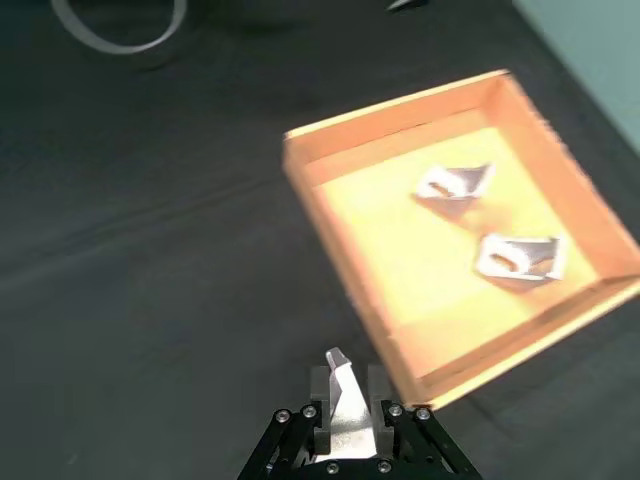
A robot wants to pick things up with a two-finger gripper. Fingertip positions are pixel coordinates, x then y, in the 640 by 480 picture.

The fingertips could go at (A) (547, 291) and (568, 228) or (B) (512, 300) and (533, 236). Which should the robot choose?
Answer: B

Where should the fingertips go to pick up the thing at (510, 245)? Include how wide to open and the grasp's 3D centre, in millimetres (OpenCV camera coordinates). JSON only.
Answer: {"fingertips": [[505, 296], [525, 232]], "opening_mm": 57, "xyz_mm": [146, 16, 291]}

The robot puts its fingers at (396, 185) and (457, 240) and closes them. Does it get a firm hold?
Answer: No

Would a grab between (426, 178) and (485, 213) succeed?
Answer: Yes

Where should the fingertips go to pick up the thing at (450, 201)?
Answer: [[424, 163], [480, 218]]

